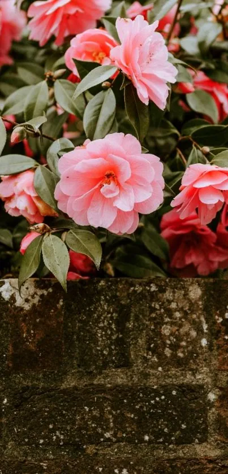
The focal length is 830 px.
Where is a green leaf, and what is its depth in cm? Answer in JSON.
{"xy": [136, 112], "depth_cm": 88.8}
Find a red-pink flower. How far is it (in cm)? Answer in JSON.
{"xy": [109, 183], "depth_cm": 82.4}
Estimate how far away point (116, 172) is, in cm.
82.0
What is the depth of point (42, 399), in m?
0.865
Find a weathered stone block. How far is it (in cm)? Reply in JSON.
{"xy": [107, 416], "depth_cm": 86.0}
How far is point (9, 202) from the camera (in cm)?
91.1
